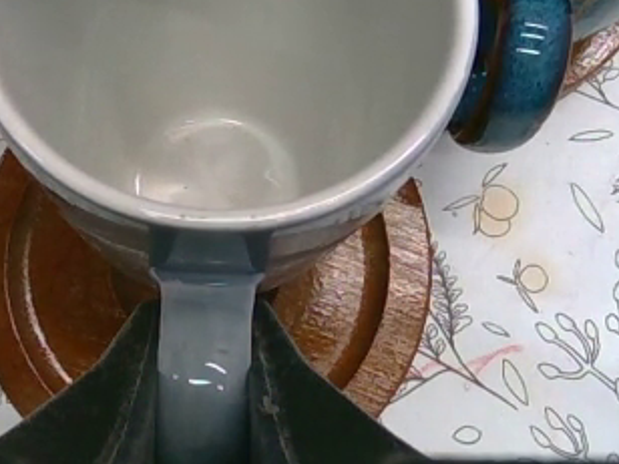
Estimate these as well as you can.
[INFO] point (300, 416) z distance from camera (centimeters): 9
[INFO] point (282, 93) observed depth (centimeters): 15
[INFO] point (300, 416)–point (5, 444) distance (centimeters): 3
